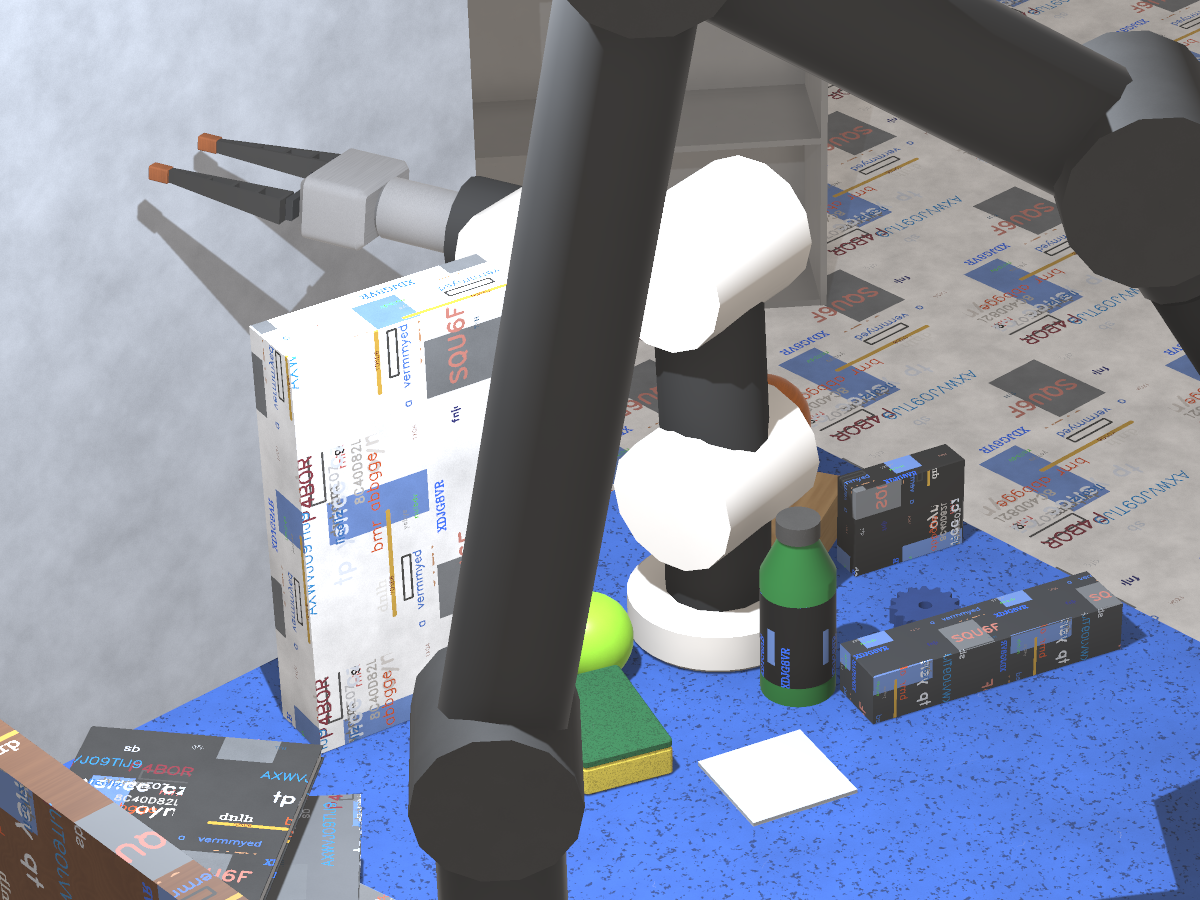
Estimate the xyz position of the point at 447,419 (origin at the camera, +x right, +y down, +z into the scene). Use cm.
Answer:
(-10.0, -2.0, 237.1)

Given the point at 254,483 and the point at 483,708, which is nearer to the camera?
the point at 483,708

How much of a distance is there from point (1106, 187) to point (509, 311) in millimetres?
322

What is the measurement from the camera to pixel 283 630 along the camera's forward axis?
2.42 m

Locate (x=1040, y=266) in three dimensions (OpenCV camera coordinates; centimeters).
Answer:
(55.5, -23.1, 457.4)

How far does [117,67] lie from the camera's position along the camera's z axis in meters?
2.69

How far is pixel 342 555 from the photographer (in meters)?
2.37

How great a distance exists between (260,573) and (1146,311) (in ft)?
5.82

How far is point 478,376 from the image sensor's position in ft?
7.78

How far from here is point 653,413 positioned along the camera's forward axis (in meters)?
4.28

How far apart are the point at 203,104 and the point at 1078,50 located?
103.8 cm

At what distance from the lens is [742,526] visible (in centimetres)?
244.7

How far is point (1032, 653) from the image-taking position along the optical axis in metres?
2.48

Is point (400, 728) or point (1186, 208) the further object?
point (400, 728)

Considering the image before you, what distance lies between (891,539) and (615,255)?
757 mm

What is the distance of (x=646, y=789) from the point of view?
2391 mm

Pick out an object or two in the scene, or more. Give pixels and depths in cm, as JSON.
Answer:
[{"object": "sponge", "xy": [619, 732], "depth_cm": 239.9}]

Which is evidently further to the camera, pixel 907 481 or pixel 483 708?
pixel 907 481
